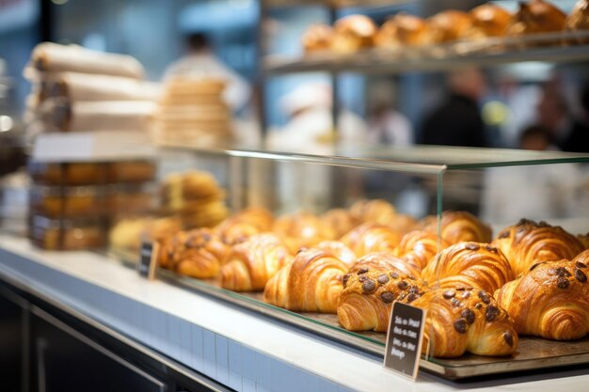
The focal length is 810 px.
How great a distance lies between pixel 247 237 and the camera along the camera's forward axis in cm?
224

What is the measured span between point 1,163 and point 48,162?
0.88 meters

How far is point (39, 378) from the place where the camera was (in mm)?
2904

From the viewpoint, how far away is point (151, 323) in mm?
2160

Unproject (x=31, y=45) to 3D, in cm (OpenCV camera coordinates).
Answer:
(-194, -111, 593)

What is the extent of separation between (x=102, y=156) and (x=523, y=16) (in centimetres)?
163

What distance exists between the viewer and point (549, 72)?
288 inches

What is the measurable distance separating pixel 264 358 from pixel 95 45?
5.00 meters

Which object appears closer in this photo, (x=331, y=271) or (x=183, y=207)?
(x=331, y=271)

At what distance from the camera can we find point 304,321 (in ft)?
5.96

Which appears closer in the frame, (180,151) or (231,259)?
(231,259)

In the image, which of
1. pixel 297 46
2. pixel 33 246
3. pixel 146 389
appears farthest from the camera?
pixel 297 46

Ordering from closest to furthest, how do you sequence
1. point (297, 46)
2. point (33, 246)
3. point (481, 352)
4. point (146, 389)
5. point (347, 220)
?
1. point (481, 352)
2. point (146, 389)
3. point (347, 220)
4. point (33, 246)
5. point (297, 46)

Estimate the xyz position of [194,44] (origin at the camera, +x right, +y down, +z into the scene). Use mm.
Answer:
(-770, -1164, 6188)

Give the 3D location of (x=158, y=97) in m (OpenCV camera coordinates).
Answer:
(-0.60, -0.43, 3.54)

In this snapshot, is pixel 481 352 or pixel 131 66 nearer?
pixel 481 352

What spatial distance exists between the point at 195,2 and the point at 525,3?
16.2ft

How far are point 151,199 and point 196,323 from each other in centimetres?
111

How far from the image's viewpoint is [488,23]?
3.06 metres

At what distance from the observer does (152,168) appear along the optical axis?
9.80 ft

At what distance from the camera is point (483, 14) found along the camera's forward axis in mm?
3086

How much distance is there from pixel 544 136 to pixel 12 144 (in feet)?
11.1

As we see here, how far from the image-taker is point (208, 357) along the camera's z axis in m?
1.90
